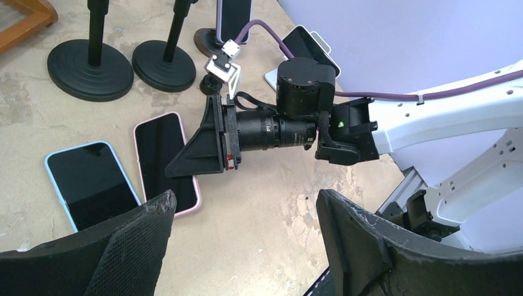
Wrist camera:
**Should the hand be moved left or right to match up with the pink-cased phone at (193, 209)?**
Left

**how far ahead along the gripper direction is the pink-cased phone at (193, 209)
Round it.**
11 centimetres

